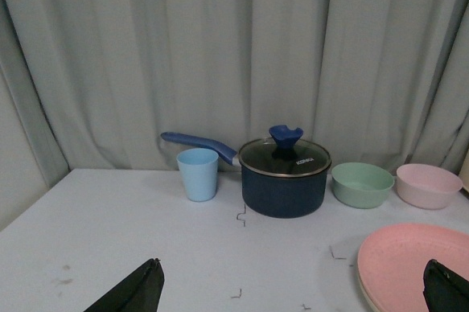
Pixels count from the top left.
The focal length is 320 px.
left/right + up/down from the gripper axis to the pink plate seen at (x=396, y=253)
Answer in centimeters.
right: 19.8 centimeters, down: 24.6 centimeters
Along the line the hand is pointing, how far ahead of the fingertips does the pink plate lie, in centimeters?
29.1 centimeters
